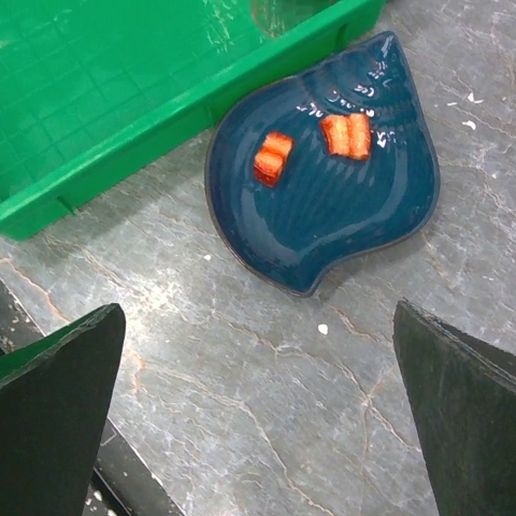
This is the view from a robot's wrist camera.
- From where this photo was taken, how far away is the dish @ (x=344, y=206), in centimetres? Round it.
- 34 centimetres
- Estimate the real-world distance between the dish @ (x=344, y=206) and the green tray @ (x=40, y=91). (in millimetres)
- 264 millimetres
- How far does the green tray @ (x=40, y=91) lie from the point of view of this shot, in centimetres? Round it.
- 38 centimetres
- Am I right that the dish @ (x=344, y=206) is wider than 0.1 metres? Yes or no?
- yes
